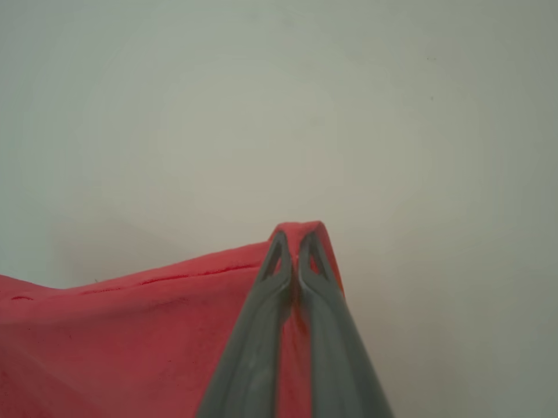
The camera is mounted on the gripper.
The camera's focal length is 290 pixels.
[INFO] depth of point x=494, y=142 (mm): 226
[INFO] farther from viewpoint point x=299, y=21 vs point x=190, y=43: point x=190, y=43
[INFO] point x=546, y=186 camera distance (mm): 216
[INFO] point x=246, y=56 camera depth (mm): 274
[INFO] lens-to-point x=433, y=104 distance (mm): 235
